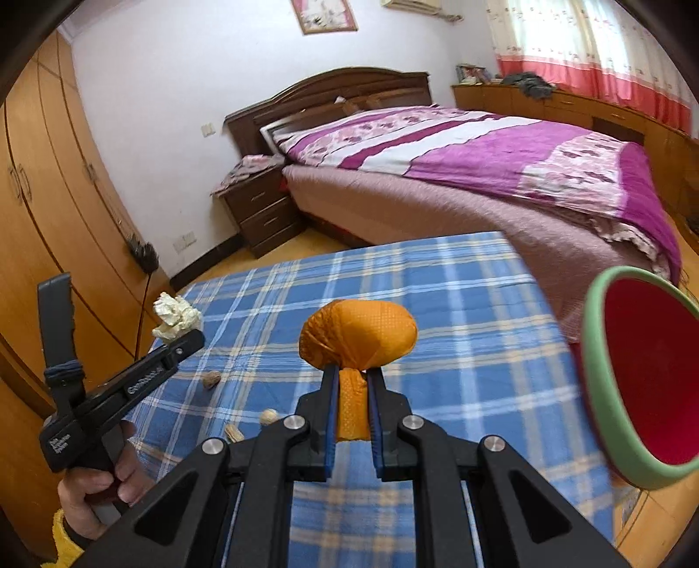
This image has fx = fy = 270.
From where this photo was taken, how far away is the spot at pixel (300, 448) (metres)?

0.069 m

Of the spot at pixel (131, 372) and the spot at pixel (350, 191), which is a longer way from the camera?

the spot at pixel (350, 191)

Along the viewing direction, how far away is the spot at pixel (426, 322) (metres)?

0.265 m

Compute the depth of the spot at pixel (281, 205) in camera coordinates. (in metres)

1.620 m

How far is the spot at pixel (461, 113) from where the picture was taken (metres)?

1.669 m

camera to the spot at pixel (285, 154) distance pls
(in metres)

1.582 m

